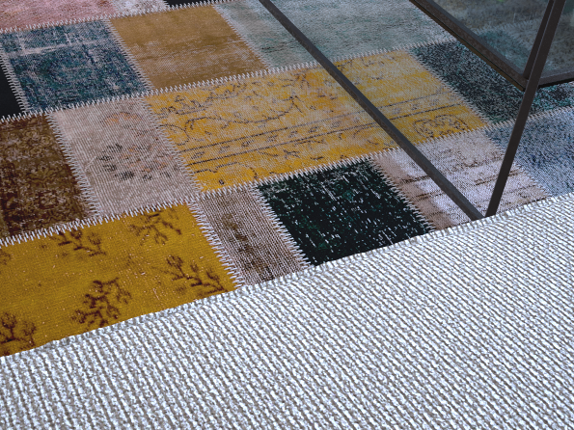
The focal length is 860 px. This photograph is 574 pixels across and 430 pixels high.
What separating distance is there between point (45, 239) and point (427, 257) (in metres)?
0.66

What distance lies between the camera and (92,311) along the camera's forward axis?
1.14 metres

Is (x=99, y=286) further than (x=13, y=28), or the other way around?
(x=13, y=28)

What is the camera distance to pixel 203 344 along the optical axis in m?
0.67

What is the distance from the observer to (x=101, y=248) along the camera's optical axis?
1.23 meters

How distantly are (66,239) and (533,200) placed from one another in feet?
2.49

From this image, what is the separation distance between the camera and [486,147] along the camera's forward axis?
5.03ft

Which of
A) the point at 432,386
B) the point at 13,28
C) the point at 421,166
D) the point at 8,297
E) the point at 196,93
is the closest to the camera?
the point at 432,386

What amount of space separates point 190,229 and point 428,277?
597mm

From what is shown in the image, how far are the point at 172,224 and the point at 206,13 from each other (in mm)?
679

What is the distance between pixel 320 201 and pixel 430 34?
65cm

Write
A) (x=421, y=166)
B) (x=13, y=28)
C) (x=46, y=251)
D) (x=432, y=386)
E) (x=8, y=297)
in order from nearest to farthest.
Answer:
(x=432, y=386)
(x=8, y=297)
(x=46, y=251)
(x=421, y=166)
(x=13, y=28)

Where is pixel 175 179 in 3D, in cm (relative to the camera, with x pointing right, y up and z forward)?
(-18, 6, 137)

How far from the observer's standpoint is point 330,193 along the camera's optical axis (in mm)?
1386

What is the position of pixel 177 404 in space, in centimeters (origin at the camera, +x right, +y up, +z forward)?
(-8, -13, 61)

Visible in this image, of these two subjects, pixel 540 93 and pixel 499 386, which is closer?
pixel 499 386

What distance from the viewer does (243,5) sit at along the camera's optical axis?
6.06 feet

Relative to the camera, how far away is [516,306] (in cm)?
72

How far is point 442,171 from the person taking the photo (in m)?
1.46

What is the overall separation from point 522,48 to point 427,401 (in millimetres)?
961

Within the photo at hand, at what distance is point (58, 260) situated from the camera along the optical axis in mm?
1202

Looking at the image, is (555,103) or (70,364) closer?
(70,364)

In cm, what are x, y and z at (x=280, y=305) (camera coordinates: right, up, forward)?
(-1, -7, 72)
